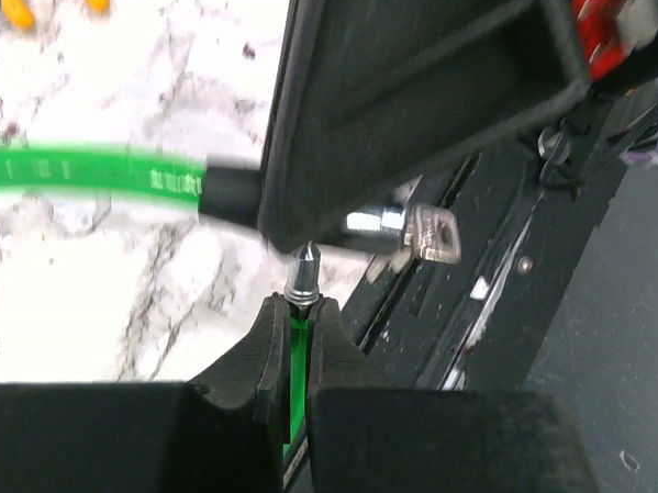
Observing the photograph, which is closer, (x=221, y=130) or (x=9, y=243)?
(x=9, y=243)

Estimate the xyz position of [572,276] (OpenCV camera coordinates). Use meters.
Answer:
(0.195, 0.024, 0.344)

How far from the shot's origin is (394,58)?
0.098m

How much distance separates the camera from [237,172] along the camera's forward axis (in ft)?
0.382

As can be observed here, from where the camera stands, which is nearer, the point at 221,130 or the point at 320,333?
the point at 320,333

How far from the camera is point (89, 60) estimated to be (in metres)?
0.233

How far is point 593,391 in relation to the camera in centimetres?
34.6

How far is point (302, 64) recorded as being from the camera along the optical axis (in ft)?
0.310

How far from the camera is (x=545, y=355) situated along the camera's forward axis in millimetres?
330

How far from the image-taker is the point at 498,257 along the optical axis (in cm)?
32.2

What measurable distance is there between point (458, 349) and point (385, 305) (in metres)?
0.065

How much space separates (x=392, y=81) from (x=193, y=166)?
56 mm

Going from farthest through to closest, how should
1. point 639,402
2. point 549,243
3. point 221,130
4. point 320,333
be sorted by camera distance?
point 639,402 → point 549,243 → point 221,130 → point 320,333

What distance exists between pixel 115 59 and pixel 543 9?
229 mm

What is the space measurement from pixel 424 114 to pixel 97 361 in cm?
21.4

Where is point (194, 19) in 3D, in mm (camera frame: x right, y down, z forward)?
(-79, -135, 255)

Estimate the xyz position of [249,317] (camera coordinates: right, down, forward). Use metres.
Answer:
(-0.047, 0.043, 0.257)

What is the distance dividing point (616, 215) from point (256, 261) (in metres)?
0.308

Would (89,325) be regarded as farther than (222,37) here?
No

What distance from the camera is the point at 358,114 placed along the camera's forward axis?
0.102 m

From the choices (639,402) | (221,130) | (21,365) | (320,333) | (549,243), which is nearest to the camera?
(320,333)

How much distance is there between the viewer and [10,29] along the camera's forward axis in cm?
22.1

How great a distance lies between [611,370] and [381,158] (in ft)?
1.161
